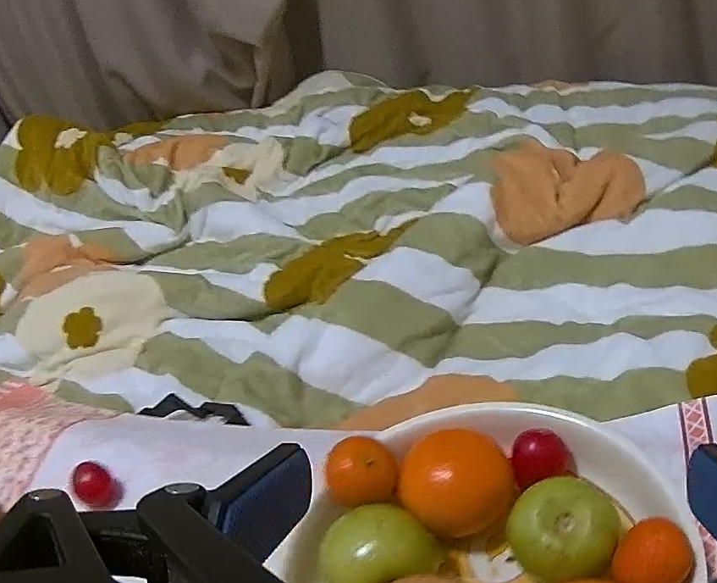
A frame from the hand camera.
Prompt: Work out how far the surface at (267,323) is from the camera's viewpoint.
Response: 0.811m

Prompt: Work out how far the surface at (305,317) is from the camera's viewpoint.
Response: 0.717m

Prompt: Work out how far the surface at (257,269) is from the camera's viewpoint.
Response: 0.877m

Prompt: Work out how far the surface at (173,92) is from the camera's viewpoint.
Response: 1.446m

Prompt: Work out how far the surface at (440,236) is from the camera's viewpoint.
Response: 0.772m

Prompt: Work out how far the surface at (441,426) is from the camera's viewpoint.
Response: 0.330m

